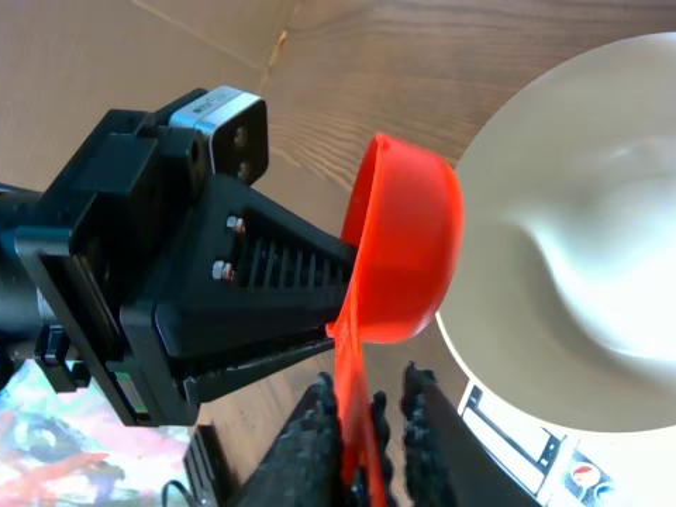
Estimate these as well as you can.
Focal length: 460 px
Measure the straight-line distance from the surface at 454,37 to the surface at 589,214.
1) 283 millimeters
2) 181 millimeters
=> 1
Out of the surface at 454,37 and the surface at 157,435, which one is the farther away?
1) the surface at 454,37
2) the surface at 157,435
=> 2
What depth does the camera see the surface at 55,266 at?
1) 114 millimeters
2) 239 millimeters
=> 1
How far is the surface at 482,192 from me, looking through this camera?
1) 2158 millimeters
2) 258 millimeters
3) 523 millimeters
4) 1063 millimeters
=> 2
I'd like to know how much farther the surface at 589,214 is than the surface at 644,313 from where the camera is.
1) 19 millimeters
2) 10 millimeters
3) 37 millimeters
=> 3
